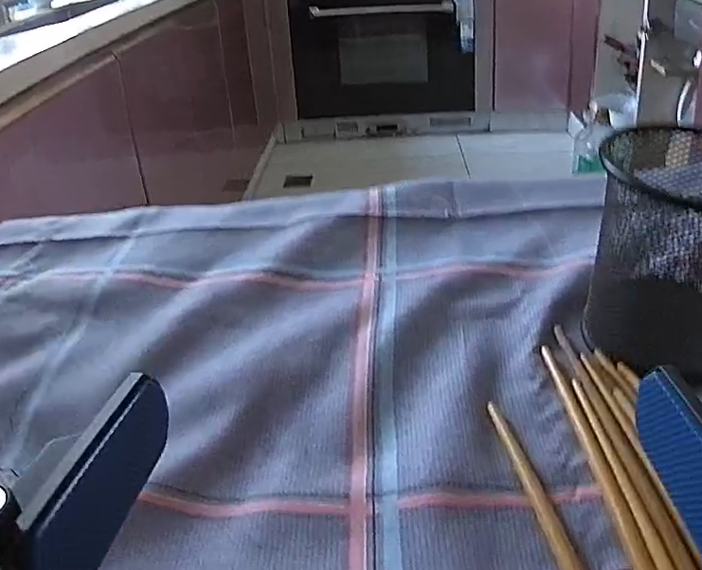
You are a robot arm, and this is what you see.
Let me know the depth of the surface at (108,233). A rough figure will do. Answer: 15 inches
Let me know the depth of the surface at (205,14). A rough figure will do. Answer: 56 inches
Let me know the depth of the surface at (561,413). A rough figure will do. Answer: 9 inches
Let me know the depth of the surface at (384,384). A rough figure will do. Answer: 10 inches
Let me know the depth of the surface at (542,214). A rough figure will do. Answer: 14 inches
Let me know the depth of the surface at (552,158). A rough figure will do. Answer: 85 inches
